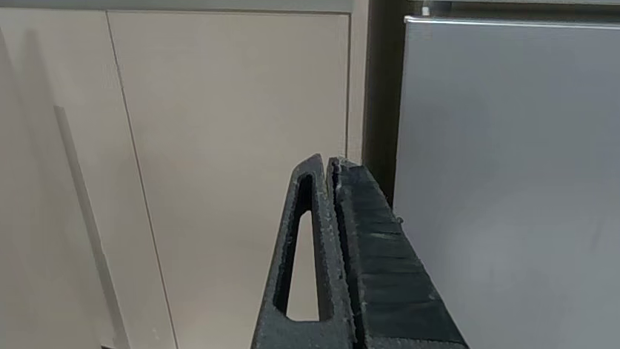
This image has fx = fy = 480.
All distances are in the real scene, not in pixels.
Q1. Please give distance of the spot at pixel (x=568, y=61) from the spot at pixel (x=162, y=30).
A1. 442 millimetres

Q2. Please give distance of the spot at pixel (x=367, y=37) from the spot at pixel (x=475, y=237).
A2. 243 millimetres

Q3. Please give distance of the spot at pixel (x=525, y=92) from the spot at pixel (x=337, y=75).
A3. 207 millimetres

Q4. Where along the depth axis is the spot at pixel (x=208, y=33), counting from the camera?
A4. 572 millimetres

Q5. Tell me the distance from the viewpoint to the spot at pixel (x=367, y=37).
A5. 532 millimetres

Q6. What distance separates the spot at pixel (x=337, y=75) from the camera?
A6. 555 millimetres

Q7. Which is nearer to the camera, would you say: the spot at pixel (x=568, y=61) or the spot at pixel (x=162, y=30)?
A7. The spot at pixel (x=568, y=61)

